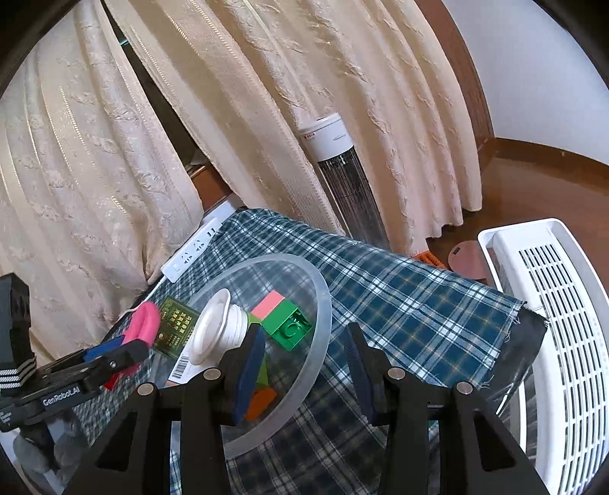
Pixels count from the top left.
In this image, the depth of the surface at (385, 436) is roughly eleven centimetres.
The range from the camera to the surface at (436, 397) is seven centimetres.
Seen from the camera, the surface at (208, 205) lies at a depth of fifty-nine centimetres.
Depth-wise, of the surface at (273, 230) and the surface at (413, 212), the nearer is the surface at (273, 230).
